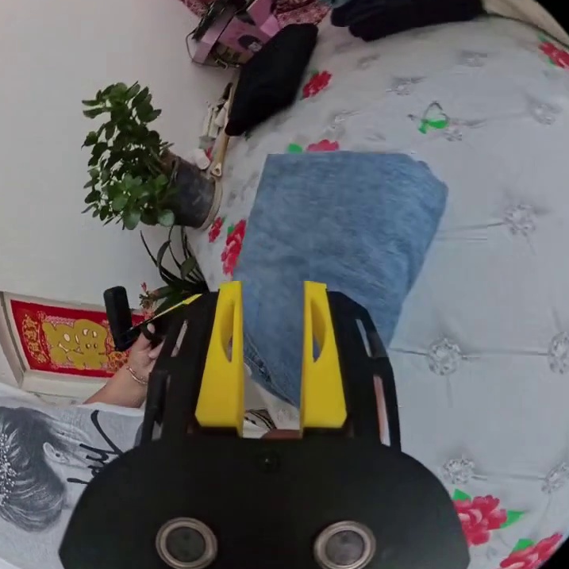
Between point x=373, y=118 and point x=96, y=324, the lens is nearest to point x=373, y=118.
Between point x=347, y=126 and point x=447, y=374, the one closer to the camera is point x=447, y=374.
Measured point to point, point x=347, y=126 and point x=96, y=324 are 159.9 centimeters apart.
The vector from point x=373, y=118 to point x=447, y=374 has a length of 33.7 centimeters.
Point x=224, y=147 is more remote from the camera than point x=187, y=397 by 59.8 centimeters.
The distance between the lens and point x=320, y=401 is 6.5 centimeters.
